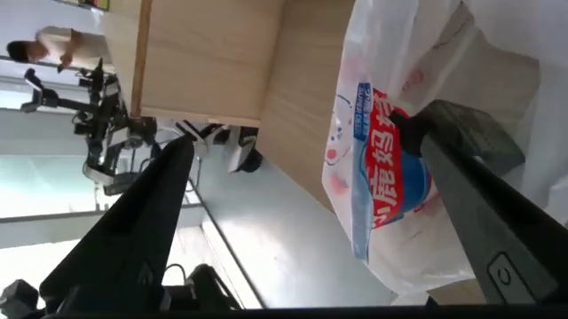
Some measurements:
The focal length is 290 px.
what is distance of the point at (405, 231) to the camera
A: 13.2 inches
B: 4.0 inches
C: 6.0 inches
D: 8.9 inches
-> A
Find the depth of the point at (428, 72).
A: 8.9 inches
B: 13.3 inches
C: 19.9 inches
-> B
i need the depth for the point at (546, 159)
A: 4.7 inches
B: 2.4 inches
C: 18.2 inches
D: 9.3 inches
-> D
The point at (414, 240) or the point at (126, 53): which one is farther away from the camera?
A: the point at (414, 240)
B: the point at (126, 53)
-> B
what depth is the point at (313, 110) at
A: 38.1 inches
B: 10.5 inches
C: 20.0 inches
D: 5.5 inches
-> C
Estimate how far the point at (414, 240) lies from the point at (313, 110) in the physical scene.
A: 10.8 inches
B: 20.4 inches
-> A
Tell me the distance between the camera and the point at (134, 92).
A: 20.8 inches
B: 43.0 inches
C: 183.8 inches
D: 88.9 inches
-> A
